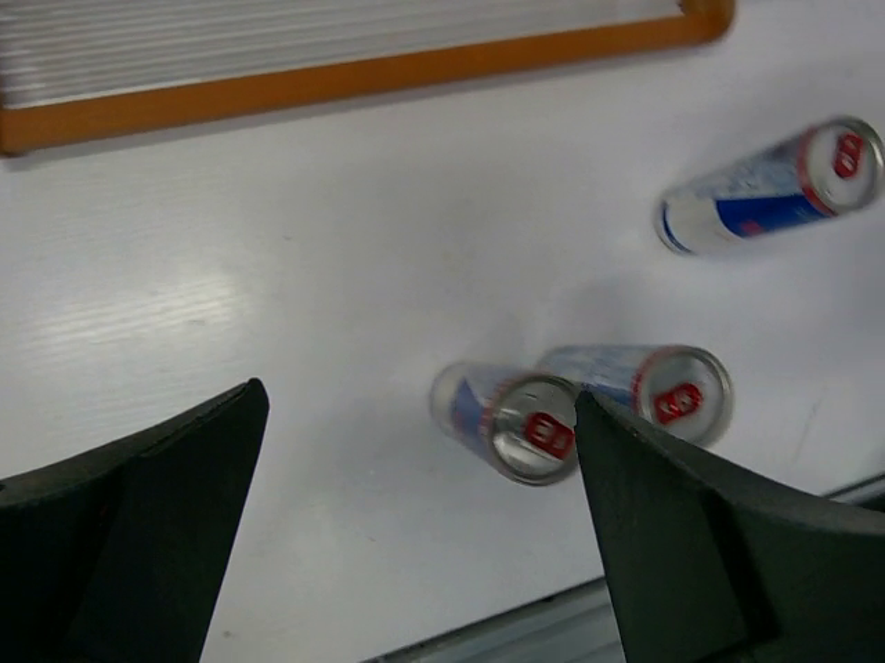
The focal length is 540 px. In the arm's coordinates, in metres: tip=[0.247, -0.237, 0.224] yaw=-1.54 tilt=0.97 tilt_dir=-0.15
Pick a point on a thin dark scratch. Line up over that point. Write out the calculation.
Thin dark scratch: at (812, 413)
Where the gripper would land: (352, 380)
Offset right in the image: about 0.367 m
Offset up in the image: about -0.025 m
Image right, in the arm's axes = (cos(yaw), sin(yaw)) = (cos(-1.54), sin(-1.54)) = (0.031, -1.000)
Image up, in the arm's axes = (-sin(yaw), cos(yaw)) = (1.000, 0.031)
Move = offset right * image right + offset up * image up = 0.367 * (0.031, -1.000) + (-0.025) * (1.000, 0.031) = (-0.014, -0.368) m
New position = tip + move = (0.247, -0.237) + (-0.014, -0.368) = (0.233, -0.605) m
Distance to move = sqrt((-0.014)^2 + (-0.368)^2) = 0.368 m
Lined up before the move (within 0.02 m)? 0.368 >= 0.02, so no
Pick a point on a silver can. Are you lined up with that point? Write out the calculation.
Silver can: at (674, 386)
Where the gripper would land: (352, 380)
Offset right in the image: about 0.140 m
Offset up in the image: about 0.001 m
Image right, in the arm's axes = (cos(yaw), sin(yaw)) = (cos(-1.54), sin(-1.54)) = (0.031, -1.000)
Image up, in the arm's axes = (-sin(yaw), cos(yaw)) = (1.000, 0.031)
Move = offset right * image right + offset up * image up = 0.140 * (0.031, -1.000) + 0.001 * (1.000, 0.031) = (0.005, -0.140) m
New position = tip + move = (0.247, -0.237) + (0.005, -0.140) = (0.252, -0.377) m
Distance to move = sqrt(0.005^2 + (-0.140)^2) = 0.140 m
Lined up (within 0.02 m)? 0.140 >= 0.02, so no
